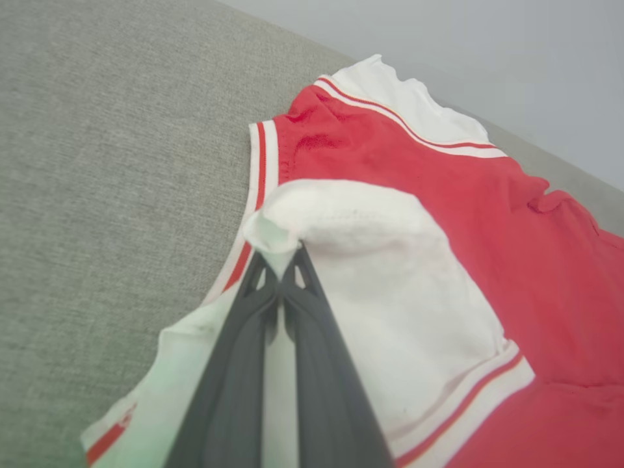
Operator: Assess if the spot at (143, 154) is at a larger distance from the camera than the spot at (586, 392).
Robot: no
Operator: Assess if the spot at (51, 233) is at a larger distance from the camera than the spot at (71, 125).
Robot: no
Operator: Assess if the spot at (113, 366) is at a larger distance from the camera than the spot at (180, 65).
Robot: no
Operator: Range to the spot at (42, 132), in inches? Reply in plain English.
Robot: Roughly 5.1 in.
